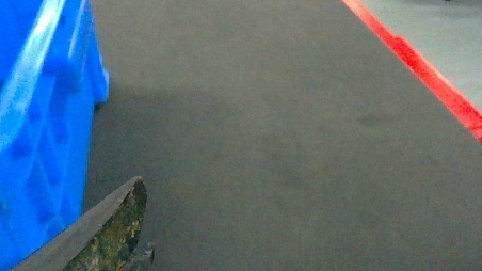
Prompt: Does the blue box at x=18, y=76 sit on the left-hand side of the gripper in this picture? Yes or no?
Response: Yes

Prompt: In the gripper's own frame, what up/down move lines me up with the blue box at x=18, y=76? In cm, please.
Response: 3.4 down

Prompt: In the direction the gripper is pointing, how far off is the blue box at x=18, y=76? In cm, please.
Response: 12.2

